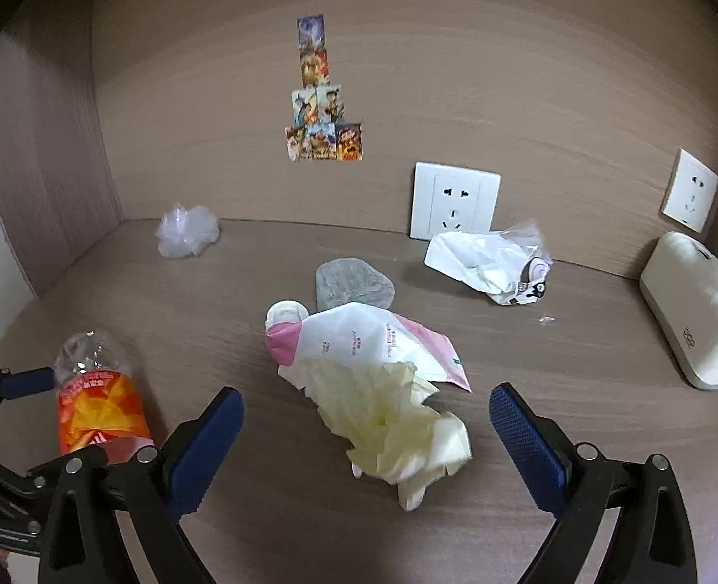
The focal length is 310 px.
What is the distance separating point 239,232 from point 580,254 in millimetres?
410

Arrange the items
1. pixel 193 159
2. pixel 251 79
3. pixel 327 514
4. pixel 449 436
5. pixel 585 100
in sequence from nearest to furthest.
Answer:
pixel 449 436 < pixel 327 514 < pixel 585 100 < pixel 251 79 < pixel 193 159

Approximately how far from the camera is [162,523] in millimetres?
40

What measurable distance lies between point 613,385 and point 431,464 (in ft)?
0.635

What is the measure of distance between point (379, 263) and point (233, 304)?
0.463ft

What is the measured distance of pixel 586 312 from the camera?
23.4cm

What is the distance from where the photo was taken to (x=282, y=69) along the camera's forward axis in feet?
0.805

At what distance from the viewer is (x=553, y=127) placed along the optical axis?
21.5 cm

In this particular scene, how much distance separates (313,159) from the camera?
30.6 cm

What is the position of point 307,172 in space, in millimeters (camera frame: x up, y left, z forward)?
(133, 57, 318)

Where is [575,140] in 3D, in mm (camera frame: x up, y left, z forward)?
(151, -208, 213)

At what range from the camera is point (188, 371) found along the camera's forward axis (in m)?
0.193

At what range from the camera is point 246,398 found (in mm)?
179

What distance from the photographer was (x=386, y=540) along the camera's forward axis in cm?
11.3

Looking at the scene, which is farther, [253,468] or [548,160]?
[548,160]

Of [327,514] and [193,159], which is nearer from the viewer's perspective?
[327,514]

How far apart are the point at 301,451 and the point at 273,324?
8.3cm

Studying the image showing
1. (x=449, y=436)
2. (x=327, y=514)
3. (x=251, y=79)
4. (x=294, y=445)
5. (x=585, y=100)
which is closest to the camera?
(x=449, y=436)

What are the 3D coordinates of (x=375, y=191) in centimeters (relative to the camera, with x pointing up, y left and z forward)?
(10.7, -1.7, 31.4)

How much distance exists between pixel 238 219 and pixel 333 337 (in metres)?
0.282

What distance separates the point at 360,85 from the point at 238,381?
0.277 meters

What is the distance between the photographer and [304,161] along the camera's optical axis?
311mm
